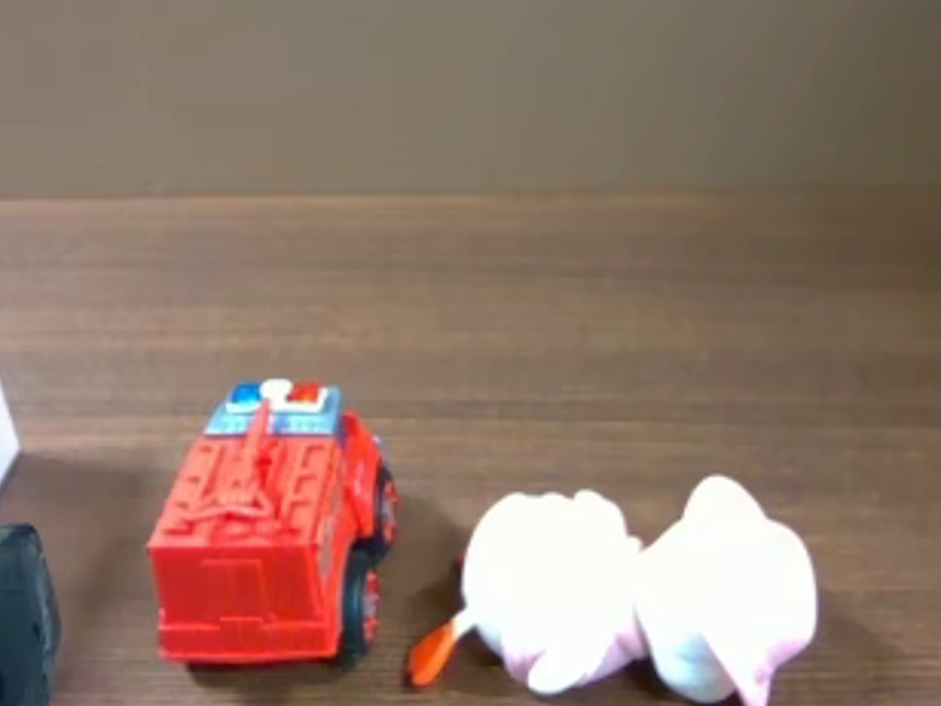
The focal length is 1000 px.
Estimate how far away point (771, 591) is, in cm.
27.8
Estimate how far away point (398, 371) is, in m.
0.46
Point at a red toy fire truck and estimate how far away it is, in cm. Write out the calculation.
Pixel: (279, 511)
Edge pixels: (273, 380), (273, 661)
Span in the image = 661 - 380 = 281 px
True span ≈ 8.5 cm
Distance = focal length · true span / span in the image = 1000 · 8.5 / 281 = 30.2 cm
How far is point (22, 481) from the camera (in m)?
0.39
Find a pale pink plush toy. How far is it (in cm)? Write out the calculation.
Pixel: (585, 600)
Edge pixels: (465, 570), (815, 604)
Span in the image = √((815 - 465)² + (604 - 570)²) = 352 px
True span ≈ 10.5 cm
Distance = focal length · true span / span in the image = 1000 · 10.5 / 352 = 29.8 cm
